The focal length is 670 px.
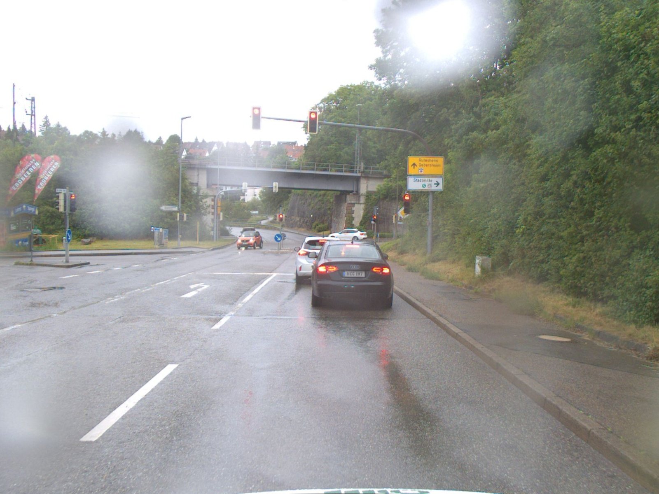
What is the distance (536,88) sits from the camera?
20.9m

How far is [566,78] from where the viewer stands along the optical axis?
13.8m

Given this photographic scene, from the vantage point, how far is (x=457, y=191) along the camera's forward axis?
29.5 meters

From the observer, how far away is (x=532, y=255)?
16.4 metres

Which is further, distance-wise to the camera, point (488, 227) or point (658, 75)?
point (488, 227)

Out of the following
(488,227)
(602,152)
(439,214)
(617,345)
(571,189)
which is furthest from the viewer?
(439,214)

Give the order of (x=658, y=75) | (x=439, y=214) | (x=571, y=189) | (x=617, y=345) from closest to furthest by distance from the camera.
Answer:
(x=617, y=345)
(x=658, y=75)
(x=571, y=189)
(x=439, y=214)

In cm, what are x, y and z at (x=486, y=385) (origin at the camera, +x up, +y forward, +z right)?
(-133, 666, 158)

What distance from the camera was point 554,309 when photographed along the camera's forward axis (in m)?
12.6

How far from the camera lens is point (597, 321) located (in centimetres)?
1045

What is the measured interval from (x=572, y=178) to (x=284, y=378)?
8948 millimetres

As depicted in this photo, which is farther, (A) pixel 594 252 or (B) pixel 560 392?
(A) pixel 594 252

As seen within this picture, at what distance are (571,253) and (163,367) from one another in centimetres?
921

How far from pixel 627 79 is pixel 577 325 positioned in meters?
4.40

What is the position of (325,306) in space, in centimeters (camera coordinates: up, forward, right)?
(-116, 1371, -7)

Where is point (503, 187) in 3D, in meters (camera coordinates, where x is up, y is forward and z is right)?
(1.67, 19.40, 5.11)

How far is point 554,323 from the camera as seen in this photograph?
36.9 ft

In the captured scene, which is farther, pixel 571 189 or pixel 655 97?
pixel 571 189

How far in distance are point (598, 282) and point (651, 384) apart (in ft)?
20.8

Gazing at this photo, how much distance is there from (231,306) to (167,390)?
6.77 meters

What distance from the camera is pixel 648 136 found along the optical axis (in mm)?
11018

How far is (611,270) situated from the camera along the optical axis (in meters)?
12.2

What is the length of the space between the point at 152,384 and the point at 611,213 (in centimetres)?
901
